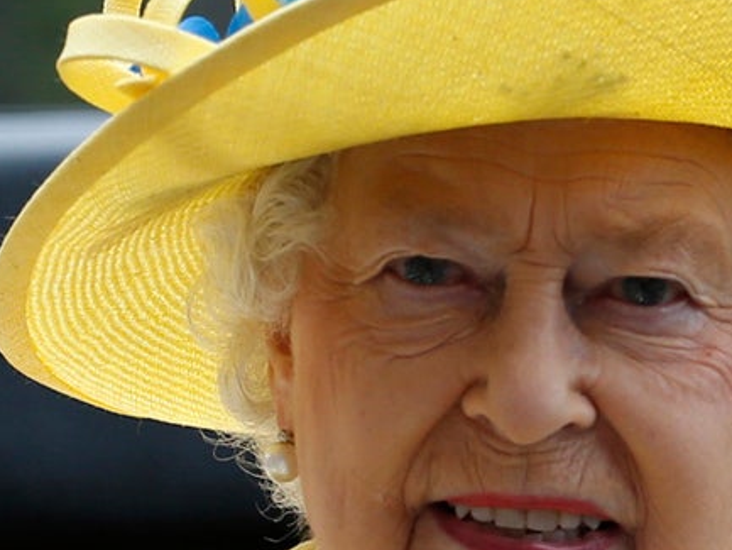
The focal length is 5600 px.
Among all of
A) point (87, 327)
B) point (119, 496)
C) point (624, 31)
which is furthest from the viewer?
point (119, 496)

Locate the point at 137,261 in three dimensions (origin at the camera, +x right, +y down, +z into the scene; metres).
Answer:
(-0.20, -0.01, 4.92)

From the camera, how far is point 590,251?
4.36m

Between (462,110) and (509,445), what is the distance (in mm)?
290

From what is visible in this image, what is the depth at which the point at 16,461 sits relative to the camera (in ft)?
23.9

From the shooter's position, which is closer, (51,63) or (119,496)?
(119,496)

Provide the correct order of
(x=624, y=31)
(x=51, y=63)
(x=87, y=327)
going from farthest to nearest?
(x=51, y=63) > (x=87, y=327) > (x=624, y=31)

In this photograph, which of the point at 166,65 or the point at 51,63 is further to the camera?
the point at 51,63

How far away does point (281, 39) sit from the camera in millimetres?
3889

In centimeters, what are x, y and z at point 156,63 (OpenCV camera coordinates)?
(-16, -16, 414)

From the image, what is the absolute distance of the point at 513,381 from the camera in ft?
14.1

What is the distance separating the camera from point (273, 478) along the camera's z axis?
4.96 m

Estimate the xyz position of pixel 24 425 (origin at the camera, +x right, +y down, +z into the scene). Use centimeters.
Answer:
(-45, 20, 731)

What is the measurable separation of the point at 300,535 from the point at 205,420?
7.69 feet

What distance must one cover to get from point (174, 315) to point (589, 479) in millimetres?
871

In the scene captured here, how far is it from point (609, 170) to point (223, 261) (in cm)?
49

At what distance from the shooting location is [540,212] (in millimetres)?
4343

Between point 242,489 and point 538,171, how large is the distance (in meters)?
3.12

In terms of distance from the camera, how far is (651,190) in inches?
173

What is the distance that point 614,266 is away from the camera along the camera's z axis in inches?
173

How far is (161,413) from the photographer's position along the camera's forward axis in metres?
5.38

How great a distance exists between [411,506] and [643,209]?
0.99ft

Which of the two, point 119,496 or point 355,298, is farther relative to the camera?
point 119,496
